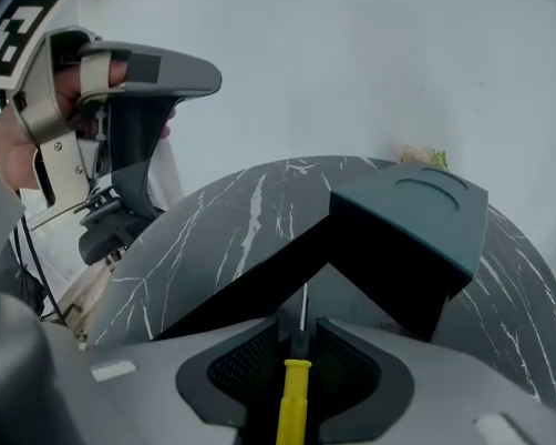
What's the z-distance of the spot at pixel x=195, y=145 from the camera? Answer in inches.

The camera is 32.9 in from the spot at pixel x=195, y=145.

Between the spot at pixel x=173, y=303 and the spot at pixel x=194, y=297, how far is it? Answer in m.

Close to 0.026 m.

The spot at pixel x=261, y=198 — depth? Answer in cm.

Approximately 30.8 cm.

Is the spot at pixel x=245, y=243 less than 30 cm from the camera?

Yes

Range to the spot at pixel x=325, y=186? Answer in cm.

32.1 cm, roughly.

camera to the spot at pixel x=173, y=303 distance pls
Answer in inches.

It's roughly 6.1 in from the lens.

